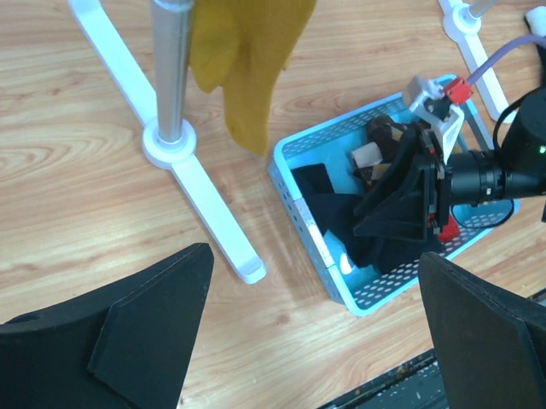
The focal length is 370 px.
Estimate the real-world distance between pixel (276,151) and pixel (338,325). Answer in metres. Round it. Best guess: 0.24 metres.
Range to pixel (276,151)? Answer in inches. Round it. Its depth is about 15 inches.
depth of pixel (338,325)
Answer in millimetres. The camera is 463 millimetres from pixel (338,325).
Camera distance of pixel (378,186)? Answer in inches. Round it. Approximately 16 inches.
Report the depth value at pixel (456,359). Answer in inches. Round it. It's 4 inches away.
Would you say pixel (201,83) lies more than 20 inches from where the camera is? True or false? False
